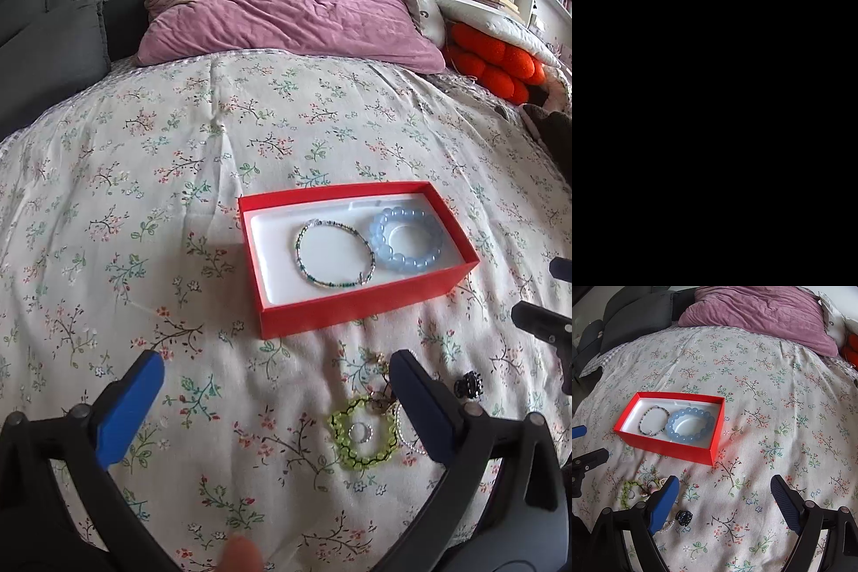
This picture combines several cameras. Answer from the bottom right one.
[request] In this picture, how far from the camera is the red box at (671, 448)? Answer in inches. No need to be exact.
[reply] Around 7 in.
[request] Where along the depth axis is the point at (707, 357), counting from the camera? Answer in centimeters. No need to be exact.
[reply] Looks like 37 cm.
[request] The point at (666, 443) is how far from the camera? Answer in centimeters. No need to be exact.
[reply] Maybe 17 cm.
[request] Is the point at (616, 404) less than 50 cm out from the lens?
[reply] yep
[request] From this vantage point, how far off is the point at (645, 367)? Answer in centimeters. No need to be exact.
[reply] Roughly 38 cm from the viewpoint.
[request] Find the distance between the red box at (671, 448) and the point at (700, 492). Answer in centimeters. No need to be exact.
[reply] That's roughly 8 cm.
